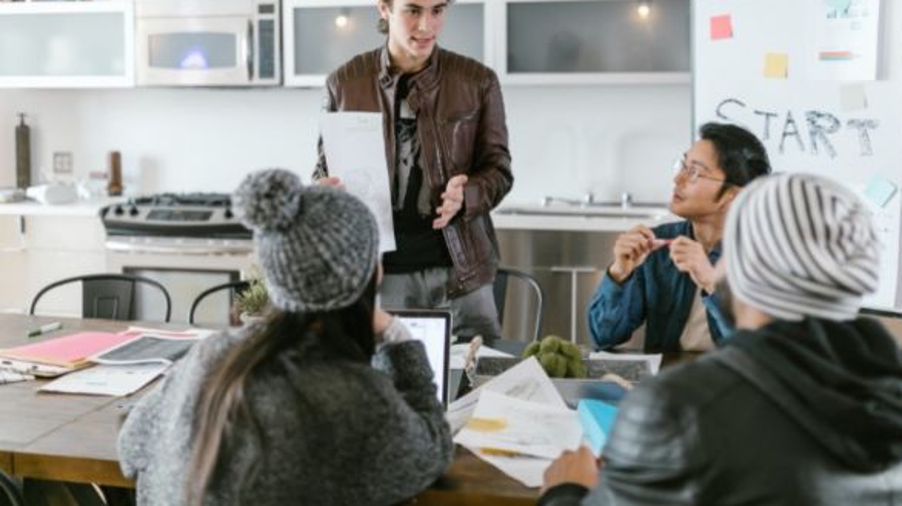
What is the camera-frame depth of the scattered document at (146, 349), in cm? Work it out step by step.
Opposite edges: (94, 361), (197, 339)
Actual size across the view ≈ 23.7 cm
Size in the image = √((197 − 94)² + (361 − 339)²) = 105 px
Focal length ≈ 990 px
Depth = focal length × actual size ÷ size in the image = 990 × 23.7 ÷ 105 = 223.5 cm
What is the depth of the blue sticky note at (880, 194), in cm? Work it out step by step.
Opposite edges: (892, 181), (872, 204)
Actual size across the view ≈ 8.6 cm
Size in the image = √((892 − 872)² + (204 − 181)²) = 30 px
Depth = focal length × actual size ÷ size in the image = 990 × 8.6 ÷ 30 = 283.8 cm
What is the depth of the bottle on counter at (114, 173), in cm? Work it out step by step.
Opposite edges: (114, 150), (114, 196)
Actual size across the view ≈ 22.9 cm
Size in the image = 196 − 150 = 46 px
Depth = focal length × actual size ÷ size in the image = 990 × 22.9 ÷ 46 = 492.8 cm
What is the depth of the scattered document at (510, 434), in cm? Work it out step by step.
Opposite edges: (482, 392), (575, 449)
Actual size across the view ≈ 18.0 cm
Size in the image = √((575 − 482)² + (449 − 392)²) = 109 px
Depth = focal length × actual size ÷ size in the image = 990 × 18.0 ÷ 109 = 163.5 cm
